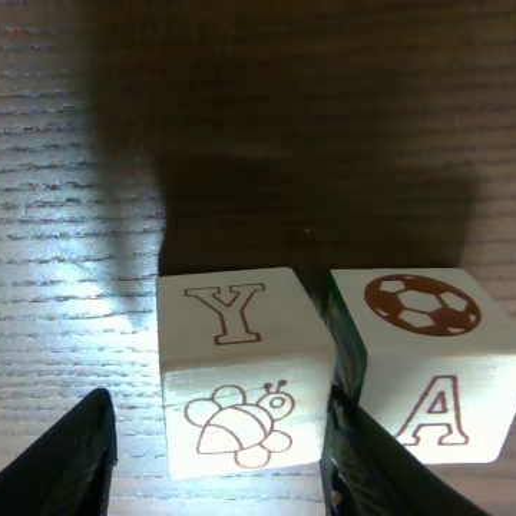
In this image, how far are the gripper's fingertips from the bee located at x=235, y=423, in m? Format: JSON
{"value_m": 0.012}
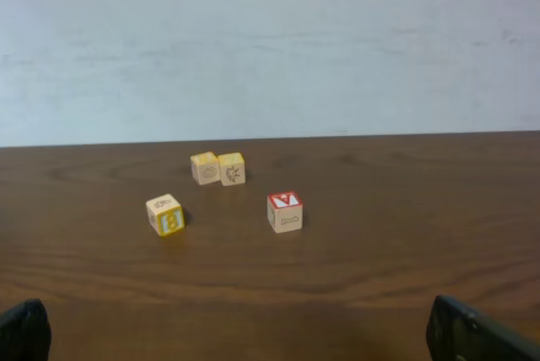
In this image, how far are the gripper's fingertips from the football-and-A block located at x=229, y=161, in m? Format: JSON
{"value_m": 0.391}
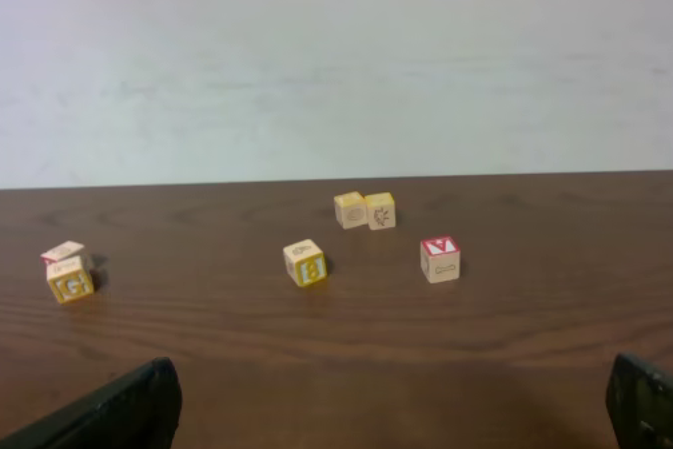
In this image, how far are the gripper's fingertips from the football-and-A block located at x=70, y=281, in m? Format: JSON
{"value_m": 0.435}
